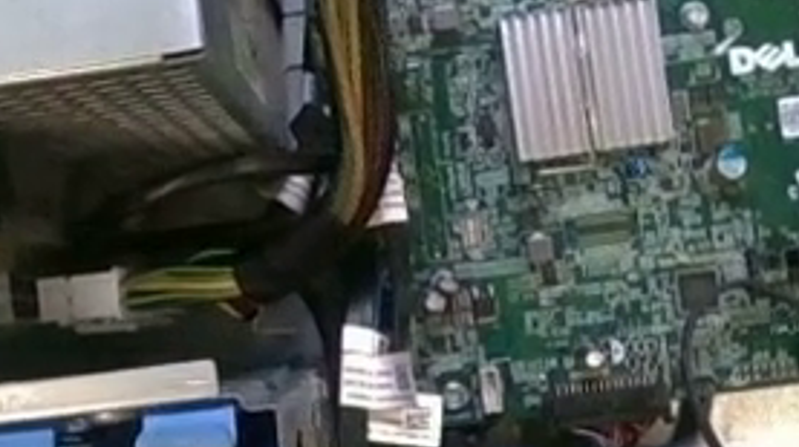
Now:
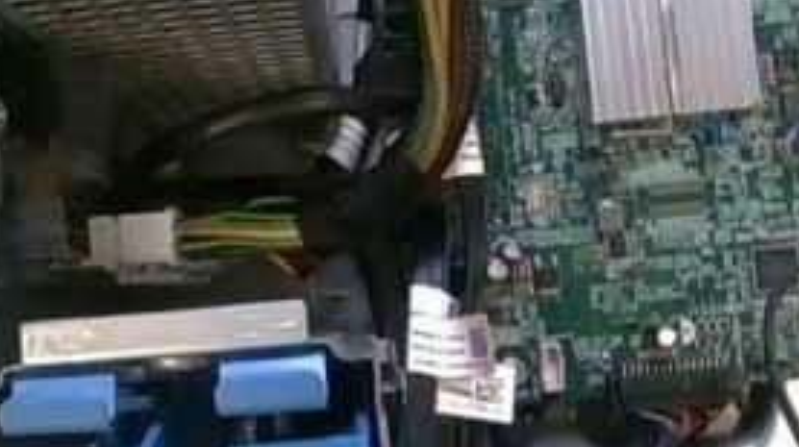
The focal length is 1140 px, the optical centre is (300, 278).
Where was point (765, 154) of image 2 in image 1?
[684, 184]
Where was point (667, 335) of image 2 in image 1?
[596, 357]
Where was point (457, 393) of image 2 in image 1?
[387, 423]
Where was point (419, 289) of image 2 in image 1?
[351, 329]
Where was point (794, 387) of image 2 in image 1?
[723, 400]
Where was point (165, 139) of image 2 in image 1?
[113, 203]
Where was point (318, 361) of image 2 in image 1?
[228, 413]
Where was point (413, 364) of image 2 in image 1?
[346, 398]
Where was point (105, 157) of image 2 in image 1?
[59, 220]
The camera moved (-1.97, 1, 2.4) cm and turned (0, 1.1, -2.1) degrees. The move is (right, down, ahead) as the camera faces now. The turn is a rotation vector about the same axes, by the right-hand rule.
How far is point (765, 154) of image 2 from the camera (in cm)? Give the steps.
Same point in image 1: (684, 184)
Lens distortion: small
Without the rotation = (684, 184) rotated by (0, -1.1, 2.1) degrees = (663, 198)
Disparity in x = 663 - 765 = -102 px
Pixels from centre = 663 - 300 = 363 px
Depth = (focal length * move right - pixels from centre * move ahead) / disparity = (1140 * (-1.97) - 363 * 2.4) / (-102) = (-2245.8 - 871.2) / (-102) = -3117 / (-102) = 30.6 cm
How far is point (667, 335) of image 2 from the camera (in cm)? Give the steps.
Same point in image 1: (596, 357)
Lens distortion: small
Without the rotation = (596, 357) rotated by (0, -1.1, 2.1) degrees = (570, 367)
Disparity in x = 570 - 667 = -97 px
Pixels from centre = 570 - 300 = 270 px
Depth = (focal length * move right - pixels from centre * move ahead) / disparity = (1140 * (-1.97) - 270 * 2.4) / (-97) = (-2245.8 - 648) / (-97) = -2893.8 / (-97) = 29.8 cm
